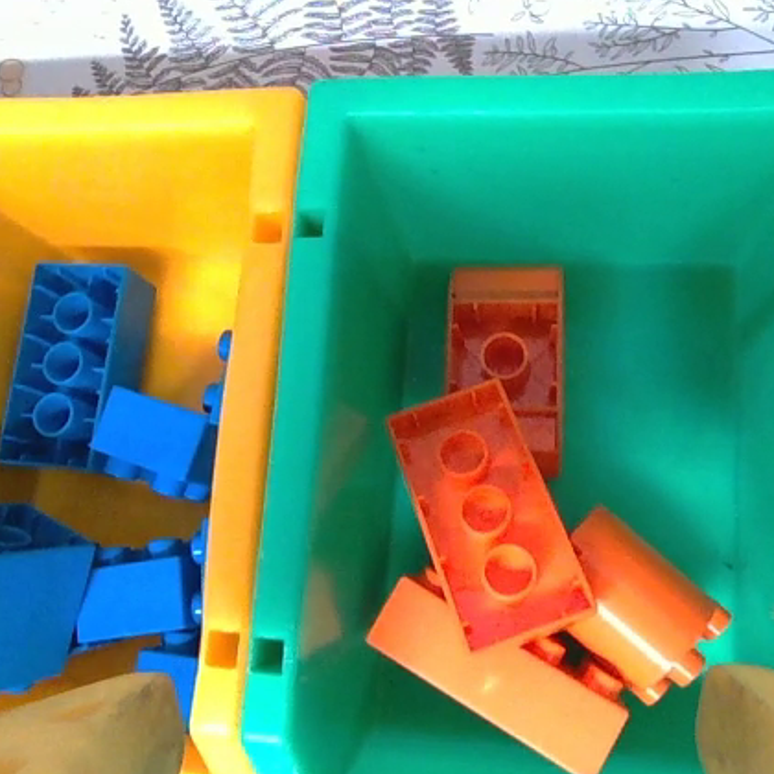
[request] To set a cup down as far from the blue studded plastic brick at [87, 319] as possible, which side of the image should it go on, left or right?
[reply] Right.
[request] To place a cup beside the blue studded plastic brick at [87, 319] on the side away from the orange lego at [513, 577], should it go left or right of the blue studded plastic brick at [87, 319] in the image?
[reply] Left.
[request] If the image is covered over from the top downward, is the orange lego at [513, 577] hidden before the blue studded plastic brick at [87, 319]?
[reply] No.
